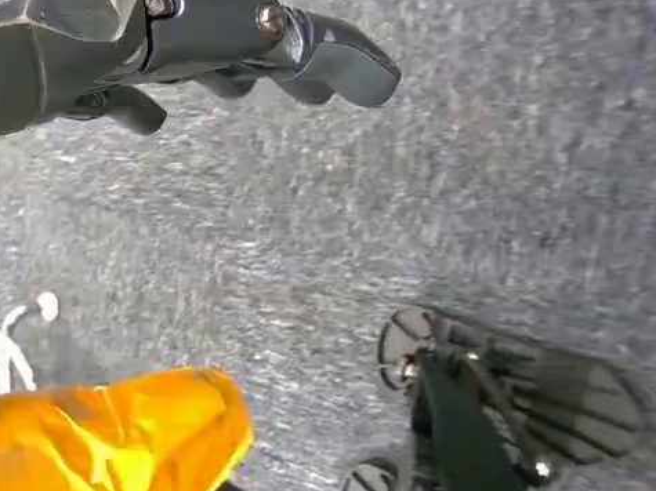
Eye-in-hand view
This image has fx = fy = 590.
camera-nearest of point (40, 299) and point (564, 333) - point (564, 333)
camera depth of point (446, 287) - 0.581 m
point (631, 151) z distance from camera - 0.506 m
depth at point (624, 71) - 0.505 m
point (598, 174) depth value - 0.518 m
